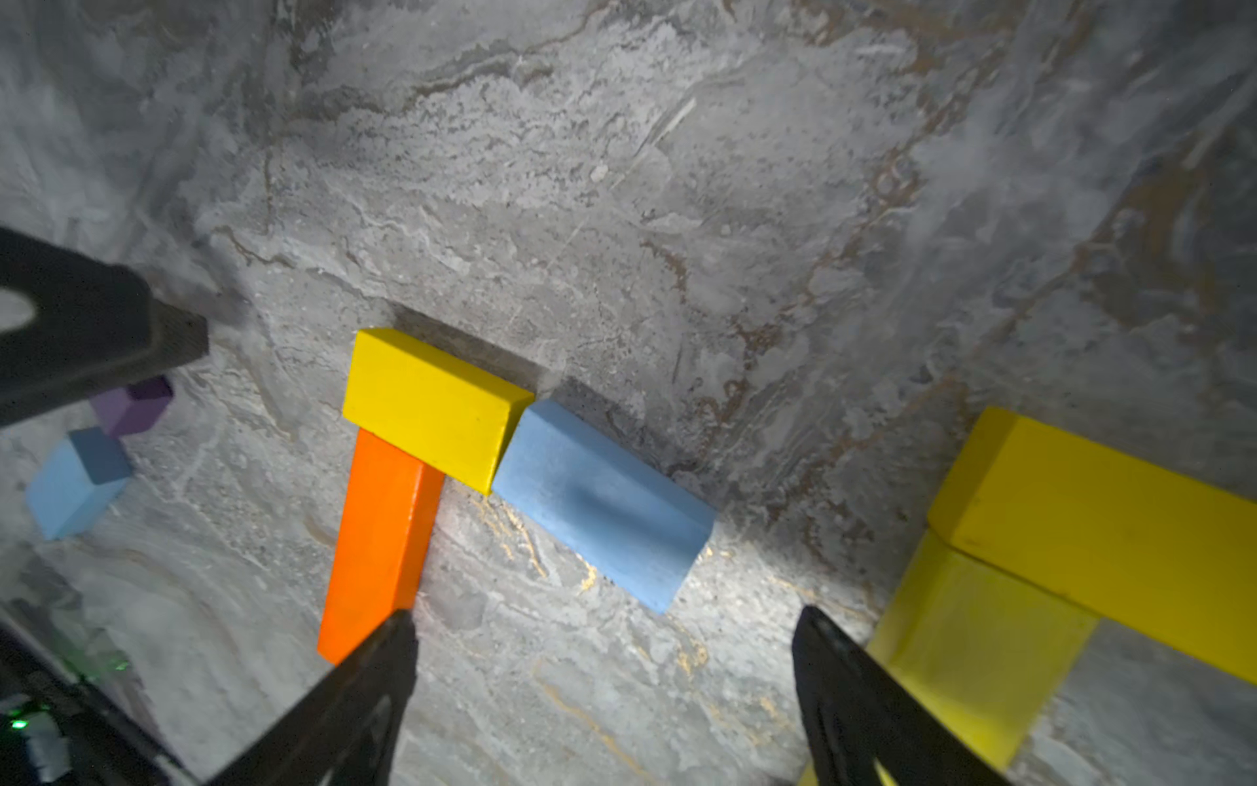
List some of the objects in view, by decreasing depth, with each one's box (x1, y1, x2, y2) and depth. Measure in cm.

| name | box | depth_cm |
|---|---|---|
| purple block | [90, 376, 173, 438] | 18.9 |
| orange block | [318, 429, 445, 665] | 14.7 |
| yellow block | [342, 329, 534, 495] | 13.3 |
| blue block | [492, 400, 716, 613] | 11.8 |
| yellow block | [867, 531, 1098, 770] | 9.7 |

